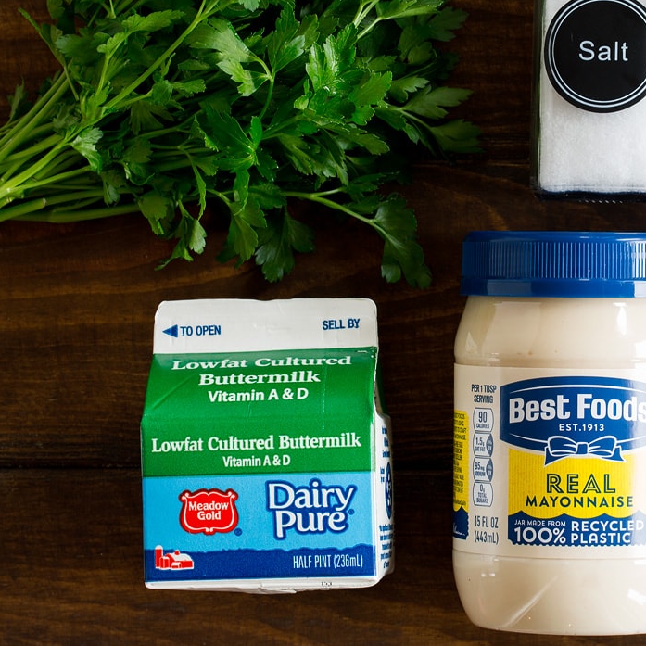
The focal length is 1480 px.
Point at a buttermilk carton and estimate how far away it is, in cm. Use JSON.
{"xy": [266, 449], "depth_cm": 50.6}
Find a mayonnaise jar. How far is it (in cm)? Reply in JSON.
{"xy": [576, 432], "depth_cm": 48.3}
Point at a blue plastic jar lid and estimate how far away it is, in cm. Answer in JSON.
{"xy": [577, 265], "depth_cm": 48.4}
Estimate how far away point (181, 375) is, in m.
0.519
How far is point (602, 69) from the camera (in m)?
0.512
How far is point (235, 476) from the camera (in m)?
0.506
